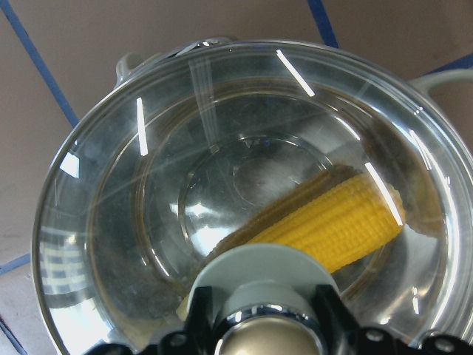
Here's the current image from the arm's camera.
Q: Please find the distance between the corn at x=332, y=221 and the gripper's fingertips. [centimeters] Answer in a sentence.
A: The corn at x=332, y=221 lies roughly 8.6 centimeters from the fingertips.
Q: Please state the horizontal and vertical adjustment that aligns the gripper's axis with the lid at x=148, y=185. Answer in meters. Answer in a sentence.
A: The sideways and vertical offset from the gripper's axis to the lid at x=148, y=185 is 0.078 meters left and 0.045 meters up.
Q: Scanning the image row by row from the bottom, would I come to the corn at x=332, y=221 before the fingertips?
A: No.
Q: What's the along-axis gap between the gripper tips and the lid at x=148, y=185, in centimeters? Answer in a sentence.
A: Along the tool axis, the lid at x=148, y=185 sits beyond the tool tip by 9.3 centimeters.
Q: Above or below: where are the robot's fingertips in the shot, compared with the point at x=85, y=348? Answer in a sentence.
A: In the shot, the robot's fingertips are above the point at x=85, y=348.
